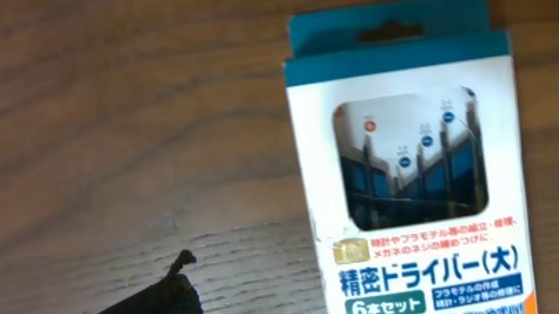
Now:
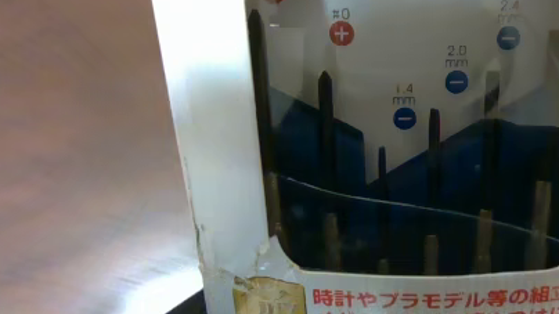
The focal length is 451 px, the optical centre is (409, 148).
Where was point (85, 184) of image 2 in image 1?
[43, 89]
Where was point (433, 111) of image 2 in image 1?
moved
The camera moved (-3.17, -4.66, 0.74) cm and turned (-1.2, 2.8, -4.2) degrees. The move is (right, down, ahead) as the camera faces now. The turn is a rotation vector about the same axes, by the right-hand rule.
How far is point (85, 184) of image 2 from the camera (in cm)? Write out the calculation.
In image 1: (43, 89)
Lens distortion: small
Without the rotation = (43, 89) rotated by (1.2, -2.8, 4.2) degrees = (9, 48)
Disparity in y = 48 − 184 = -136 px
Pixels from centre = 48 − 148 = -100 px
Depth = (focal length × move down − pixels from centre × move ahead) / disparity = (451 × (-4.66) − (-100) × 0.74) / (-136) = (-2101.66 − (-74)) / (-136) = -2027.66 / (-136) = 14.9 cm
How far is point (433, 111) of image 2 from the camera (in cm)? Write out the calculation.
In image 1: it moved, so can't triangulate
Depth by eye ≈ 7.2 cm
